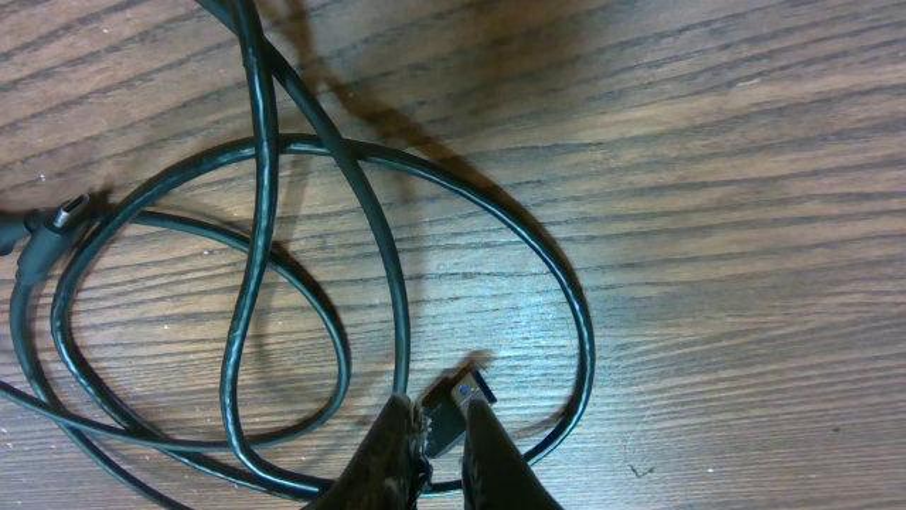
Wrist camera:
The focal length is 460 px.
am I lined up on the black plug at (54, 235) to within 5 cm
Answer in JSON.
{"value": false}

